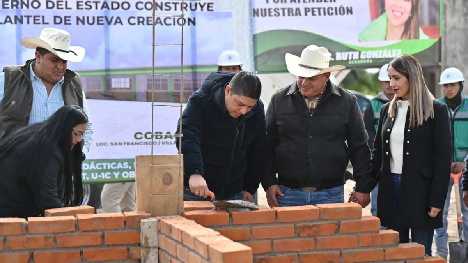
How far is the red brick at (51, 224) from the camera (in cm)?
364.3
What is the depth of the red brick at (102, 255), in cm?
372.7
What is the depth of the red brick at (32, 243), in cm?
362.9
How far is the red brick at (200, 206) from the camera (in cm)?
396.1
